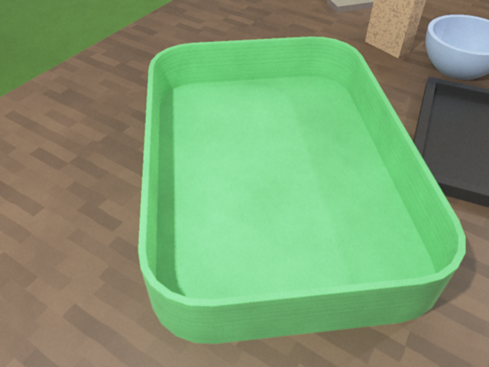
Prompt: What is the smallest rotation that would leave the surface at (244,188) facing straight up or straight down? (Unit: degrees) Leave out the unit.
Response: 0

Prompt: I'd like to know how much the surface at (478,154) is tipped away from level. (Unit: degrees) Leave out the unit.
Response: 0

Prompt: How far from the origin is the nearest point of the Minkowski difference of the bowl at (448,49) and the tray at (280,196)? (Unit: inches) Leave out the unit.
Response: 3.4

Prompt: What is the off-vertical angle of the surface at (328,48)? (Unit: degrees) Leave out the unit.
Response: 0

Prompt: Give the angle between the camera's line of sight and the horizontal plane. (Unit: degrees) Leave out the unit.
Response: 46

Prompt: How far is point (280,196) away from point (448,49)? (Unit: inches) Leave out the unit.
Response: 9.0

